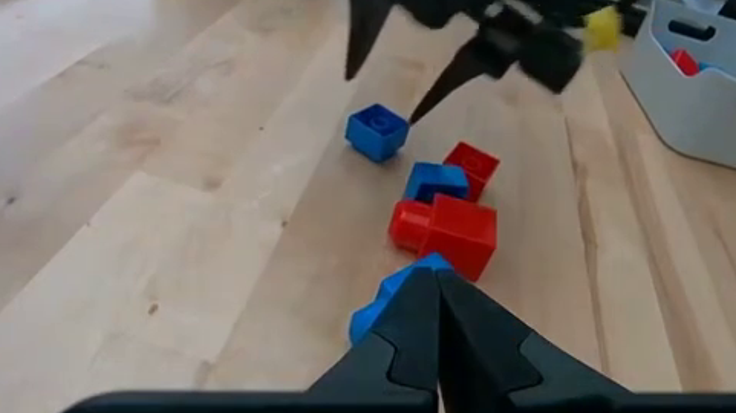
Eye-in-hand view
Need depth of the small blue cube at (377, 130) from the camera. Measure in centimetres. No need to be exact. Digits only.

33

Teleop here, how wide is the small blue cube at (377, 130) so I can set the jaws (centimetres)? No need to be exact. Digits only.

4

